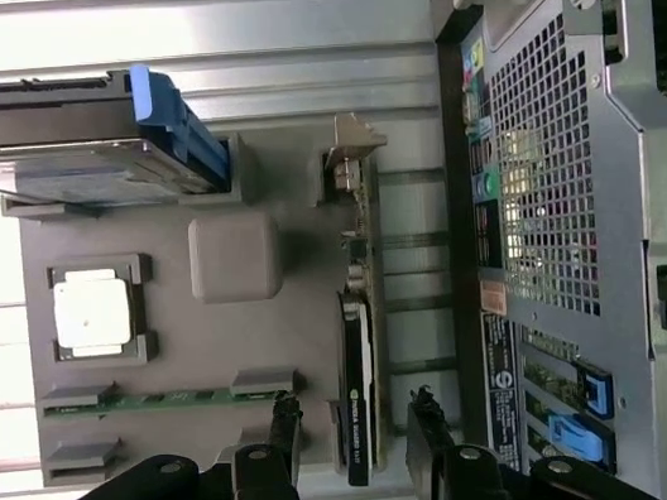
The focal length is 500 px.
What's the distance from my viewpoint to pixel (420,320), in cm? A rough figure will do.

31 cm

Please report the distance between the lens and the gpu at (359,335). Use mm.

229 mm

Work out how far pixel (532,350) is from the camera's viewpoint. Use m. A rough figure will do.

0.27 m

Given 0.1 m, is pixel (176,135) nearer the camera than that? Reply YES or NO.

NO

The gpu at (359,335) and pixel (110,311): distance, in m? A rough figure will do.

0.15 m

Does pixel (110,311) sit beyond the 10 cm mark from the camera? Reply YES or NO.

YES

